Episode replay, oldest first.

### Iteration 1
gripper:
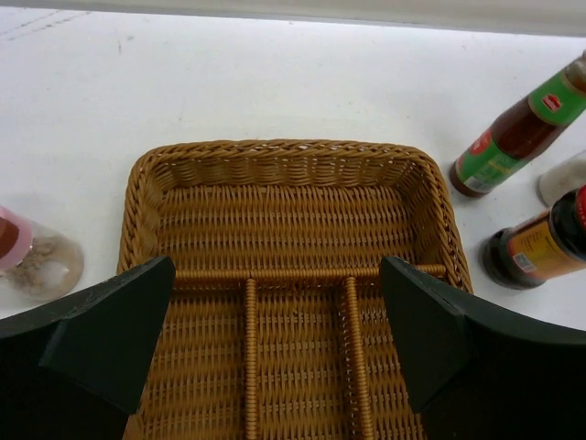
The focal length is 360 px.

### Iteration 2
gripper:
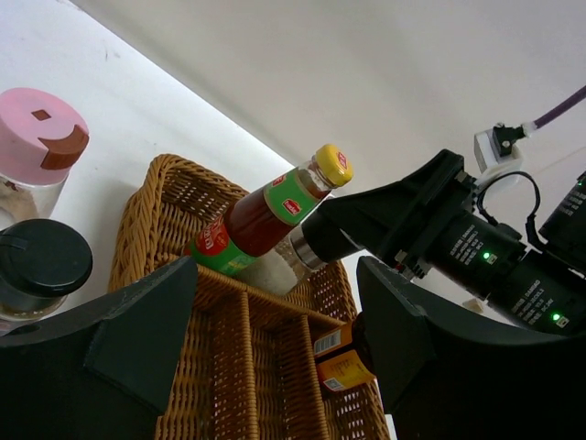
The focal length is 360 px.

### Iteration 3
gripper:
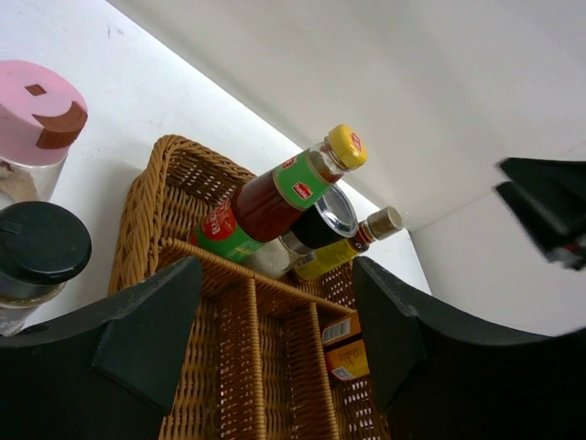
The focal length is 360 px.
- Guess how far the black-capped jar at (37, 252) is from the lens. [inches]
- 5.9 inches
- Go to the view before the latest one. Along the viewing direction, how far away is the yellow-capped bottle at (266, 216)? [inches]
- 11.2 inches
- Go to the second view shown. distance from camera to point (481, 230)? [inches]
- 10.5 inches
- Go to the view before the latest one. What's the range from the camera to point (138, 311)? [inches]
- 3.6 inches
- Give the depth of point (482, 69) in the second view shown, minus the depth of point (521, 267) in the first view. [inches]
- 11.7 inches
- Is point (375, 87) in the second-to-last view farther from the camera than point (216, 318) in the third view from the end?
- Yes
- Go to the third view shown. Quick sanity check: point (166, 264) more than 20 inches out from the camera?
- No
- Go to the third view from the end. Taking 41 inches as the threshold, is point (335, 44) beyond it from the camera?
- No
